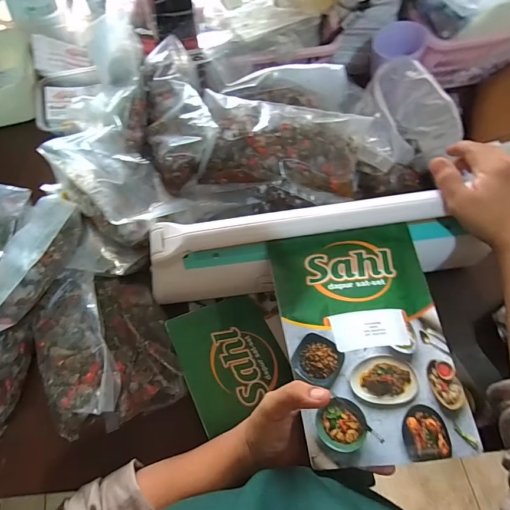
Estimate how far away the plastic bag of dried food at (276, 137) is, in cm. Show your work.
Edges: (204, 103), (370, 132)
True span ≈ 19.9 cm
Span in the image = √((370 - 204)² + (132 - 103)²) = 169 px
Focal length ≈ 340 px
Depth = focal length × true span / span in the image = 340 × 19.9 / 169 = 40.0 cm
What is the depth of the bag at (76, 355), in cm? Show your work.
Edges: (66, 272), (103, 416)
True span ≈ 16.0 cm
Span in the image = √((103 - 66)² + (416 - 272)²) = 149 px
Depth = focal length × true span / span in the image = 340 × 16.0 / 149 = 36.5 cm
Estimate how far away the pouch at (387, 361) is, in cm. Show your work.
Edges: (348, 231), (399, 465)
True span ≈ 22.5 cm
Span in the image = √((399 - 348)² + (465 - 231)²) = 239 px
Depth = focal length × true span / span in the image = 340 × 22.5 / 239 = 32.0 cm
